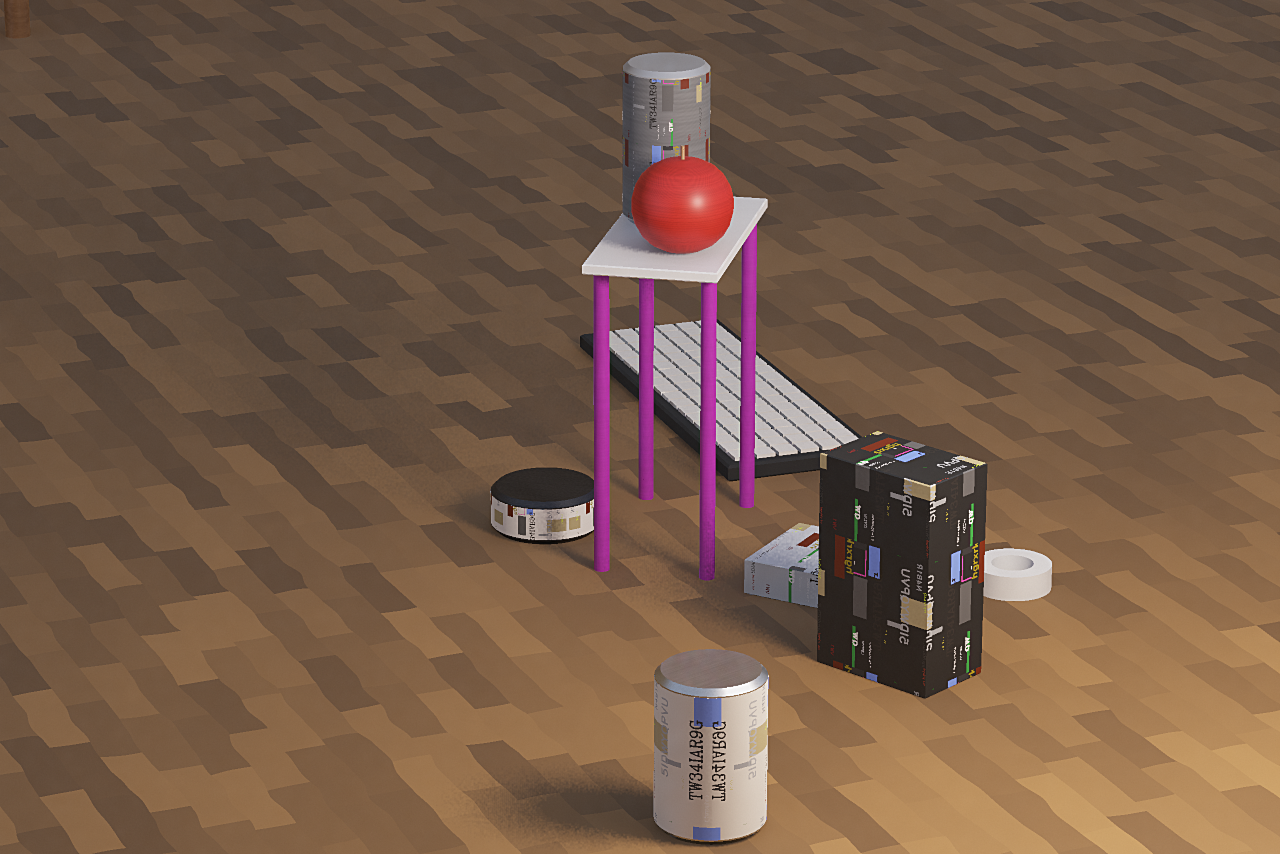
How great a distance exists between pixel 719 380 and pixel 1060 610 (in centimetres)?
53.3

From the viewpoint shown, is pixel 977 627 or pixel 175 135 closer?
pixel 977 627

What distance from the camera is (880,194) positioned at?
163.24 inches

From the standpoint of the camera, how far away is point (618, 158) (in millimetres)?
4266

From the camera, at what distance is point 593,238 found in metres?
4.006

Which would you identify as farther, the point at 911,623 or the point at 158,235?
the point at 158,235

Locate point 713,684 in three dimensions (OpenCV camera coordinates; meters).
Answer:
(0.047, 0.165, 2.711)

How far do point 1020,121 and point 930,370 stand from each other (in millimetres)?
818

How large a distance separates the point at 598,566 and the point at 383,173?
1.104m

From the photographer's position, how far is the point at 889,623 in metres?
2.971

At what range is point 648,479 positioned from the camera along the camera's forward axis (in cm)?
333.5

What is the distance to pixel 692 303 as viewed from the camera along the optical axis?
3.818 metres

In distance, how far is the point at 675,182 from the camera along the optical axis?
3.090m

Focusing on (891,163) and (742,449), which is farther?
(891,163)

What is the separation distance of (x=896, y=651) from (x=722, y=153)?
138.5 cm

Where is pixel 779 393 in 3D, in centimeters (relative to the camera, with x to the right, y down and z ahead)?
(11.7, -2.8, 354.0)

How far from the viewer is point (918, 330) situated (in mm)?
3745

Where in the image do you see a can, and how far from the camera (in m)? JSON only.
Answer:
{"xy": [543, 505], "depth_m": 3.236}
